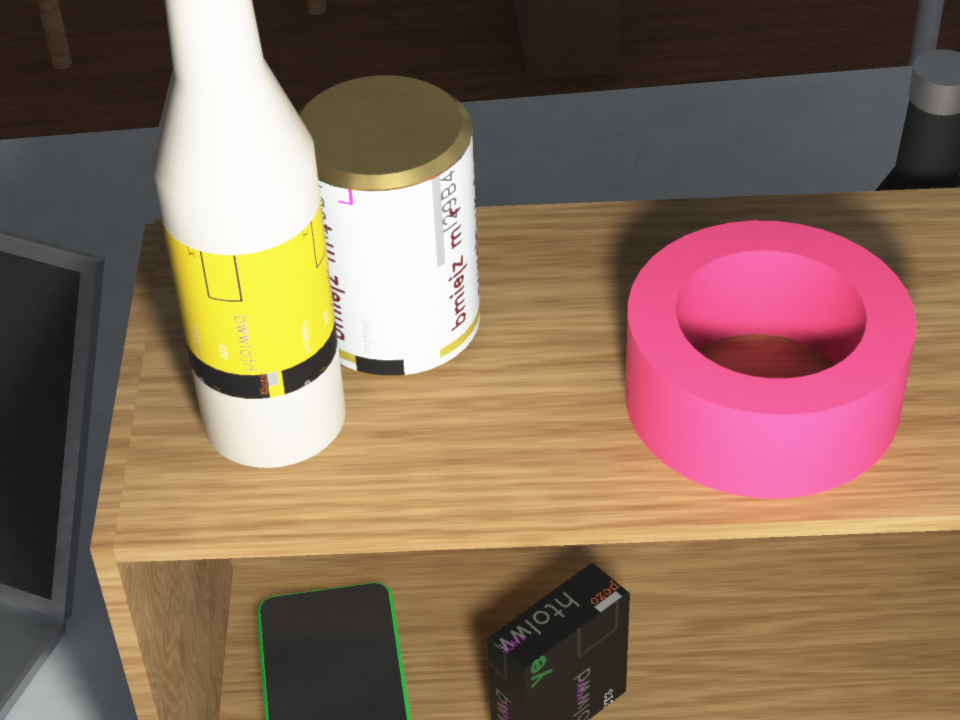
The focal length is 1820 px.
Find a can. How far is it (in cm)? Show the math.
Position in the image: (397, 222)
Edge pixels: (377, 76), (427, 370)
Size in pixels = √((427 - 377)² + (370 - 76)²) = 298 px
Real size ≈ 12.5 cm
Distance from the camera = focal length · real size / size in pixels = 1820 · 12.5 / 298 = 76.3 cm
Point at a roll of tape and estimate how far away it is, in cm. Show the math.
Position in the image: (759, 415)
Edge pixels: (626, 352), (909, 366)
Size in pixels = √((909 - 626)² + (366 - 352)²) = 283 px
Real size ≈ 11.1 cm
Distance from the camera = focal length · real size / size in pixels = 1820 · 11.1 / 283 = 71.4 cm
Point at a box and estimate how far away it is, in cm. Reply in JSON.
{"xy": [562, 652], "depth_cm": 89.2}
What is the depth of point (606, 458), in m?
0.741
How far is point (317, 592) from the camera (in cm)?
101.1
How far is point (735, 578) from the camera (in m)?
1.019
